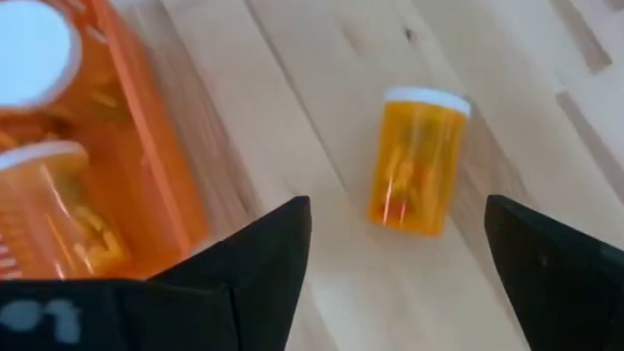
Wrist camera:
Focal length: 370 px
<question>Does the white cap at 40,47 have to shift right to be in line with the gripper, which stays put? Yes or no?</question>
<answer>yes</answer>
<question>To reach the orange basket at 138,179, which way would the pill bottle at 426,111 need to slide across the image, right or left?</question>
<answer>left</answer>
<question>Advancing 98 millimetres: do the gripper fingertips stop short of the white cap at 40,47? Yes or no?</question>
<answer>no</answer>
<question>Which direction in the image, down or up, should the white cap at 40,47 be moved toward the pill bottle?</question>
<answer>down</answer>
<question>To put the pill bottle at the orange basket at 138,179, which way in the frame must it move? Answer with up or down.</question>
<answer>down</answer>
